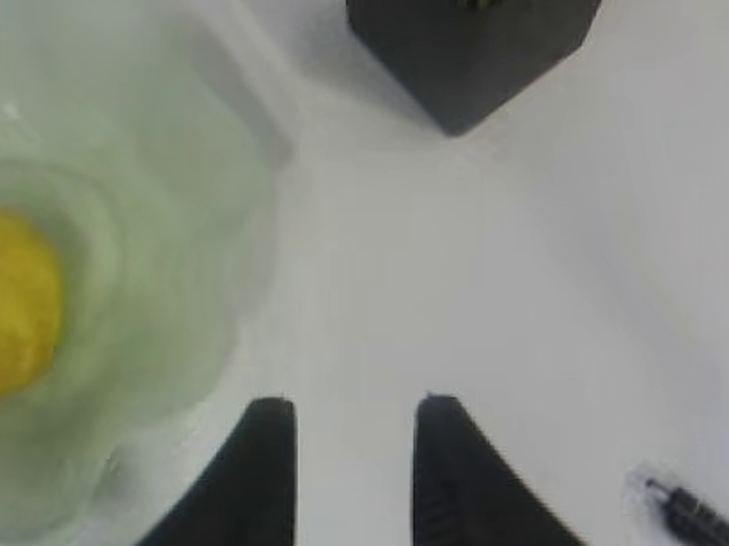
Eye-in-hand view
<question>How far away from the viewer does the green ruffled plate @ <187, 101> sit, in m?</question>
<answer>approx. 0.320 meters</answer>
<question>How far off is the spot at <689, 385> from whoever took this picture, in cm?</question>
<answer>approx. 33.6 centimeters</answer>
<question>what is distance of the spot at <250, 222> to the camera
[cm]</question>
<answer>approx. 35.6 centimeters</answer>
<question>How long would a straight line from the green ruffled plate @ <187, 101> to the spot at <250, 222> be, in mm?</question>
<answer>approx. 59 millimeters</answer>
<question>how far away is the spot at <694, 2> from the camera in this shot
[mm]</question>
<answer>approx. 375 millimeters</answer>
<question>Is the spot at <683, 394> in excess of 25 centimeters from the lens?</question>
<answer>yes</answer>
